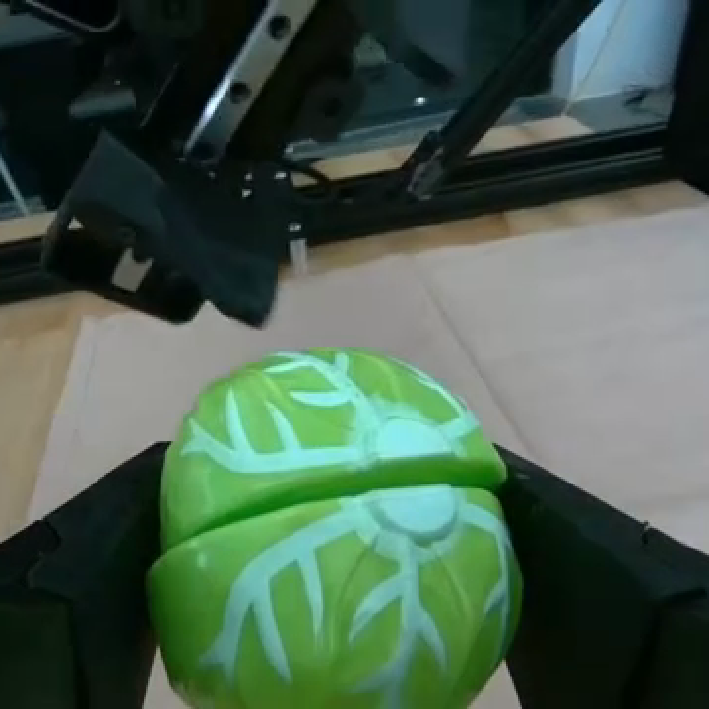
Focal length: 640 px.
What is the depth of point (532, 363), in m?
0.333
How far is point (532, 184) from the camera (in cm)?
47.0
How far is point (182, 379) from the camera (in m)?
0.369
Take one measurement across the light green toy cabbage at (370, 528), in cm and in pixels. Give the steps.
Actual span ≈ 4.1 cm
Edges: (162, 528), (505, 528)
Span in the image = 505 - 162 = 343 px
